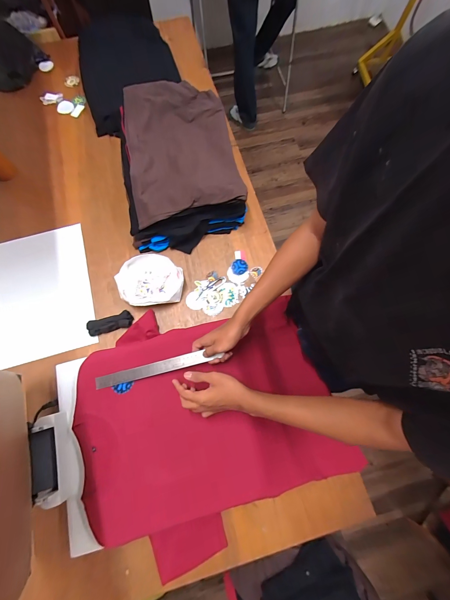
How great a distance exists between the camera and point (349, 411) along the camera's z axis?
1.333 feet

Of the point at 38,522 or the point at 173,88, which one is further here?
the point at 173,88

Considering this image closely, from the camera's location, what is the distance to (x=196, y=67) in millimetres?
1139

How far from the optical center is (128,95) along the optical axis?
818 millimetres

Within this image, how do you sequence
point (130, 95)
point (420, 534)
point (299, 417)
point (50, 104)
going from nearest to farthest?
1. point (299, 417)
2. point (130, 95)
3. point (50, 104)
4. point (420, 534)

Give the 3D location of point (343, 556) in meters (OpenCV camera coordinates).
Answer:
(0.399, 0.867, 0.836)

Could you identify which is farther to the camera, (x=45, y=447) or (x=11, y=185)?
(x=11, y=185)

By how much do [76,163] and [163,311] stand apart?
2.167ft

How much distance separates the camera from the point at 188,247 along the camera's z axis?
2.709ft

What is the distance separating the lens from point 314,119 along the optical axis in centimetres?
210.3

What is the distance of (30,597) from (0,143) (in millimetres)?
1289

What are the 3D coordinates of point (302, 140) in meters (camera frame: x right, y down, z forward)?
(0.635, -1.305, 2.023)

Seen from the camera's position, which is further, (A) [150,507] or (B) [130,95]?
(B) [130,95]

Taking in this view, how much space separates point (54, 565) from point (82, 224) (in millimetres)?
940

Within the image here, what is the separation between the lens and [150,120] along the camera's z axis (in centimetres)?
83.0

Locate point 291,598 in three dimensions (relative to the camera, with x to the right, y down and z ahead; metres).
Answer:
(0.199, 0.889, 0.737)

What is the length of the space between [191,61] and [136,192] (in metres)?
0.88

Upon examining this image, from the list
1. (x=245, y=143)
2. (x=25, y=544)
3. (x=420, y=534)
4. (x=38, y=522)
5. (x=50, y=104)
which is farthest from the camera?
(x=245, y=143)

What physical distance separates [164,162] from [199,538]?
105.4 centimetres

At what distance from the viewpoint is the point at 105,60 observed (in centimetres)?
100.2

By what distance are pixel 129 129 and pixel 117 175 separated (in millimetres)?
164

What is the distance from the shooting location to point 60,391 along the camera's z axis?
633 mm

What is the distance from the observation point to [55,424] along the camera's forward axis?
1.925 feet
